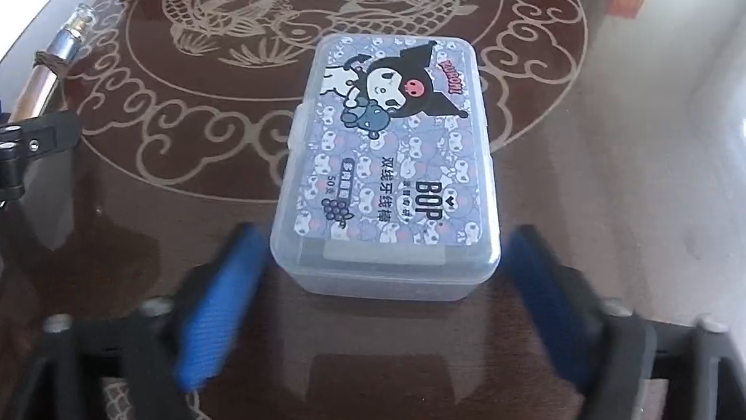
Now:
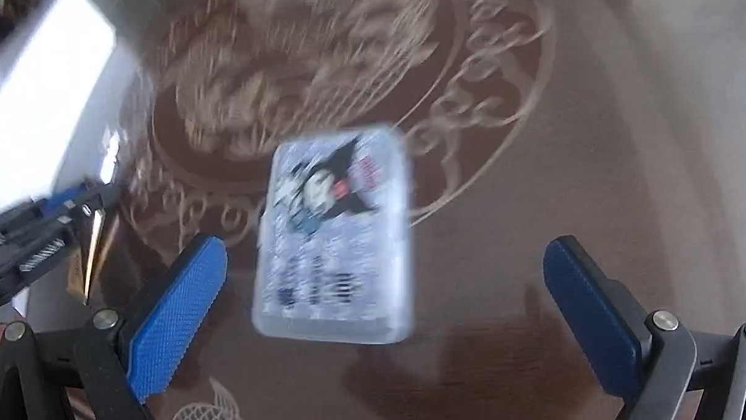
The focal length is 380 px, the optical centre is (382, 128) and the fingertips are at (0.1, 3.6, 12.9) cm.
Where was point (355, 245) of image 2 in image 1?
[444, 148]
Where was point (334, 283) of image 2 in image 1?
[416, 193]
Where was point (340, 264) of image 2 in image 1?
[422, 170]
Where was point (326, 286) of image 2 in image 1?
[403, 197]
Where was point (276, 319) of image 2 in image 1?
[318, 243]
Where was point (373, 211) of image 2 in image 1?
[461, 115]
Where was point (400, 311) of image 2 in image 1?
[495, 236]
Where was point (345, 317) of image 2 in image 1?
[434, 240]
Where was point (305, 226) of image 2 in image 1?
[369, 122]
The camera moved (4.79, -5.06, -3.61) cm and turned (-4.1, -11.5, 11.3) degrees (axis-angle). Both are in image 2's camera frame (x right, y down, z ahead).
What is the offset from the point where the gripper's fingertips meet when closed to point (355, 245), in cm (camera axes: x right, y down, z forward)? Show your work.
Match in image 1: (444, 148)
Lens distortion: small
Corrected for the turn = (444, 148) rotated by (4.1, 11.5, -11.3) degrees = (526, 100)
Shift in x = 526 - 355 = 171 px
Pixels from centre = 526 - 382 = 144 px
Depth = (focal length * move right - pixels from centre * move ahead) / shift = (380 * 4.79 - 144 * (-3.61)) / 171 = (1820.2 - (-519.84)) / 171 = 2340.04 / 171 = 13.7 cm
Right of the camera = (x - centre x) * depth / focal length = (355 - 382) * 13.7 / 380 = -1.0 cm
Down from the camera = (y - centre y) * depth / focal length = (245 - 128) * 13.7 / 380 = 4.2 cm
Offset = (right, down, depth) - fingertips = (-1.0, 4.2, 13.7) - (0.1, 3.6, 12.9) = (-1.1, 0.6, 0.8) cm
Between the fingers? maybe
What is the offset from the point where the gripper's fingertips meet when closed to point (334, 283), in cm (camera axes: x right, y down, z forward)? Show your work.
Match in image 1: (416, 193)
Lens distortion: small
Corrected for the turn = (416, 193) rotated by (4.1, 11.5, -11.3) degrees = (504, 152)
Shift in x = 504 - 334 = 170 px
Pixels from centre = 504 - 382 = 122 px
Depth = (focal length * move right - pixels from centre * move ahead) / shift = (380 * 4.79 - 122 * (-3.61)) / 170 = (1820.2 - (-440.42)) / 170 = 2260.62 / 170 = 13.3 cm
Right of the camera: about -1.8 cm
Down from the camera: about 5.8 cm
Offset = (right, down, depth) - fingertips = (-1.8, 5.8, 13.3) - (0.1, 3.6, 12.9) = (-1.9, 2.2, 0.4) cm
Between the fingers? no
